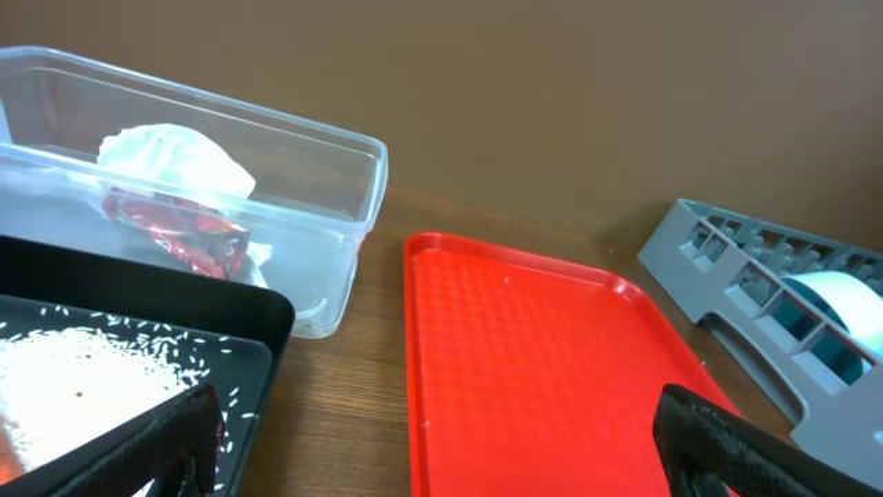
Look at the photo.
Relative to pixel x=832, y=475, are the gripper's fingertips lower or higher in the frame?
The gripper's fingertips are higher in the frame.

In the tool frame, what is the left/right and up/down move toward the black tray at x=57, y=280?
It's 24.6 cm left and 7.1 cm down in the gripper's frame.

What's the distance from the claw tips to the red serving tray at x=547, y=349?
33.3 cm in a straight line.

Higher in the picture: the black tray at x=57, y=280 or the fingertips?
In the picture, the black tray at x=57, y=280 appears higher than the fingertips.

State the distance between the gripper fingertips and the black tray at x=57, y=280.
Around 30.9 cm to the black tray at x=57, y=280.

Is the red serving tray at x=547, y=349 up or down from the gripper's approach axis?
You'd move down.

